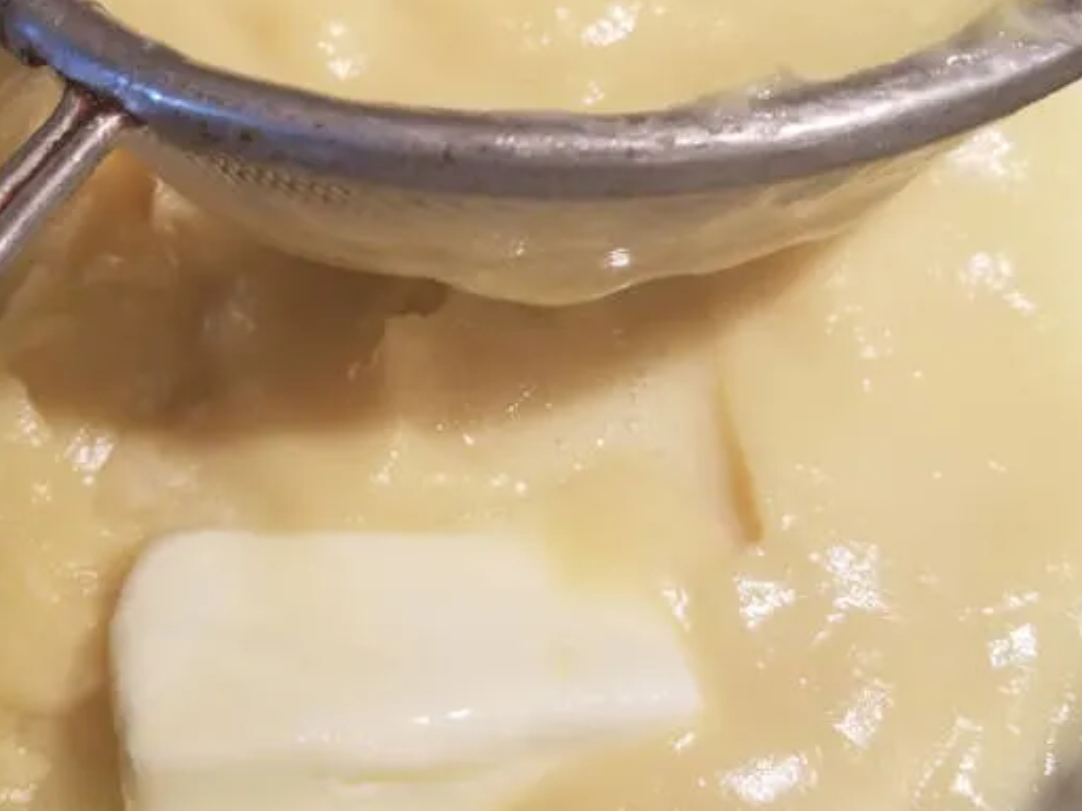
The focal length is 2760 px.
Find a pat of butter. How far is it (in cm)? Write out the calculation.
Pixel: (366, 691)
Edge pixels: (121, 721), (683, 653)
Span in pixels = √((683 − 121)² + (721 − 653)²) = 566 px
Actual span ≈ 7.5 cm
Depth = focal length × actual span ÷ span in pixels = 2760 × 7.5 ÷ 566 = 36.6 cm
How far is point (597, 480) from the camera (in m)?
0.386
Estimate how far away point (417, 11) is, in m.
0.373
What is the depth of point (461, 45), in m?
0.370
